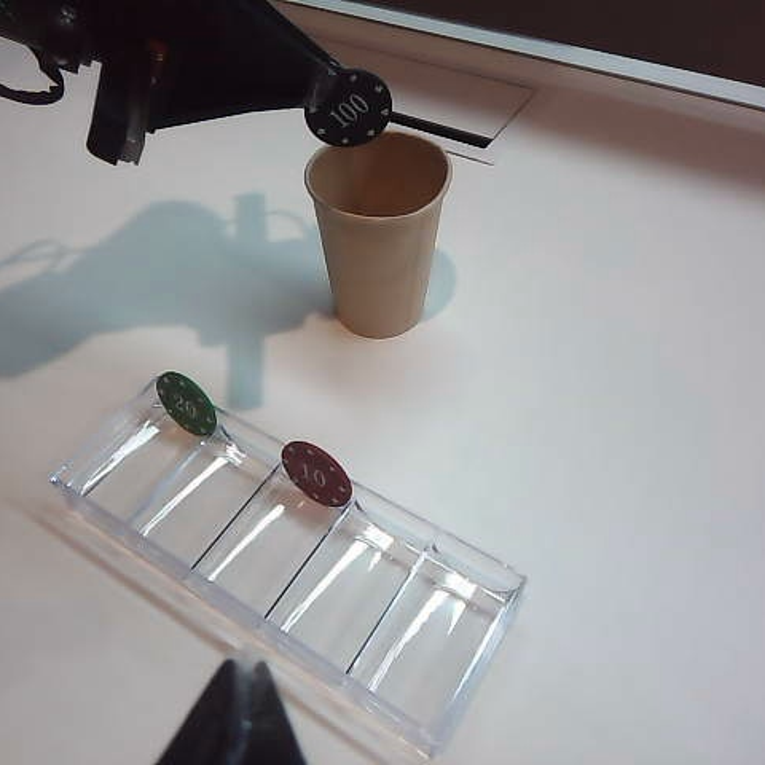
Operator: How far are the tips of the gripper jaws from the chip located at column 349, row 107?
(A) 40.4 centimeters
(B) 60.3 centimeters
(C) 27.1 centimeters
(D) 90.0 centimeters
Robot: C
Operator: How far are the fingers' ends from the cup located at column 380, row 255?
(A) 11.7 centimeters
(B) 7.5 centimeters
(C) 18.2 centimeters
(D) 28.4 centimeters
Robot: D
